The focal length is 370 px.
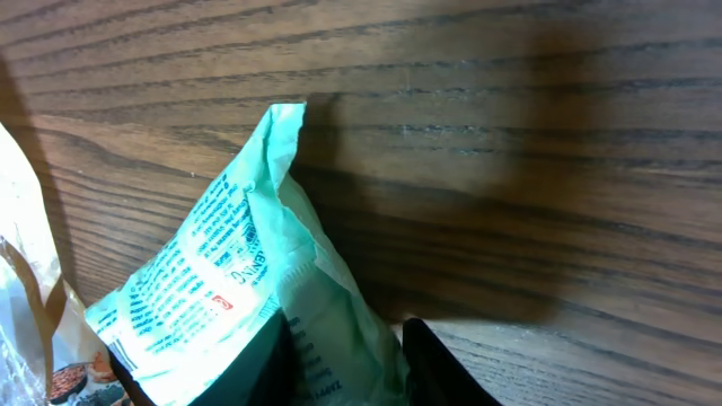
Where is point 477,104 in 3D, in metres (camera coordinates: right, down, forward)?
(0.026, -0.021, 0.080)

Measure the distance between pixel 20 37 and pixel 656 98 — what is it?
0.620ft

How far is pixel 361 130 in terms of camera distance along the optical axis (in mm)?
92

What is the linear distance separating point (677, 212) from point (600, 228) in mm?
13

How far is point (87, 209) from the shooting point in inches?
5.75

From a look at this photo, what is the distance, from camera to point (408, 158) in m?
0.090

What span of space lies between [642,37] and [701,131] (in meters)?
0.021

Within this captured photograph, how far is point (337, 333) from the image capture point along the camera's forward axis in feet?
0.267

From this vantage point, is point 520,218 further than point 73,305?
No

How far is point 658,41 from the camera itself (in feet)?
0.215

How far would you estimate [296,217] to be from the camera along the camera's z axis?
83mm

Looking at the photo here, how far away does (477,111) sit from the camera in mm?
81

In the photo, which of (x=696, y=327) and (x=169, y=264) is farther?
(x=169, y=264)

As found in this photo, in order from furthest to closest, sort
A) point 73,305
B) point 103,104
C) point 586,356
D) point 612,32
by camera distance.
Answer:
point 73,305 > point 103,104 > point 586,356 > point 612,32

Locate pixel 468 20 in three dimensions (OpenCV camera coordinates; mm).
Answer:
(23, -38, 76)

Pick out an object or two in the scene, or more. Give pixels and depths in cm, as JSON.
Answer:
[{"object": "packet", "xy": [227, 271], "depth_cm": 9.2}]

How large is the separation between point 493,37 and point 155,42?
0.310ft

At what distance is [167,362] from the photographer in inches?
4.22
